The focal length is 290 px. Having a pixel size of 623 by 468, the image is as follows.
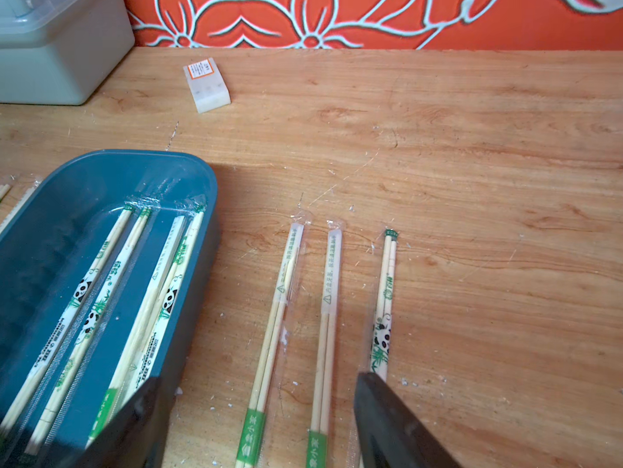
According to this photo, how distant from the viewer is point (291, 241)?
0.889 ft

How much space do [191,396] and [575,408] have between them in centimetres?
24.9

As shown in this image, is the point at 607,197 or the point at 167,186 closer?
the point at 167,186

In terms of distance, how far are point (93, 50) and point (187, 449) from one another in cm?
50.4

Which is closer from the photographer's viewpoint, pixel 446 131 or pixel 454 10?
pixel 446 131

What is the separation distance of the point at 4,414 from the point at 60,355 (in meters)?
0.05

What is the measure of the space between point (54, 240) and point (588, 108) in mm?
574

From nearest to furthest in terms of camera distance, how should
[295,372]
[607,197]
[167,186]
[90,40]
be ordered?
[295,372]
[167,186]
[607,197]
[90,40]

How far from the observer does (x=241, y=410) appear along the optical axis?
20.2 centimetres

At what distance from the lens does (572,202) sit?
1.010 feet

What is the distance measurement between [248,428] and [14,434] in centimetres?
16.5

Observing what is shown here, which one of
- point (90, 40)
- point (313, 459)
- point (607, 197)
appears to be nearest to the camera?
point (313, 459)

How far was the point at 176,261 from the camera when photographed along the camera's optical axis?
250mm

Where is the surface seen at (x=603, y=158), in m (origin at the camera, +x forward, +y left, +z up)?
(0.338, -0.279, 0.070)

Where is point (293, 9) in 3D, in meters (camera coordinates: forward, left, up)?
(0.452, 0.030, 0.329)

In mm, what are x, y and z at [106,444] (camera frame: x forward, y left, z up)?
(61, 47, -45)

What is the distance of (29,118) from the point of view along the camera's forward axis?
0.37 m

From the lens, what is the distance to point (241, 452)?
187 mm

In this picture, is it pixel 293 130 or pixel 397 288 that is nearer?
pixel 397 288

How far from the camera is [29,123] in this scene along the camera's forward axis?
1.192 feet

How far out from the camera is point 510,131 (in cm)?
36.1

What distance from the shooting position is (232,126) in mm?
363

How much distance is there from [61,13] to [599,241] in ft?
2.02
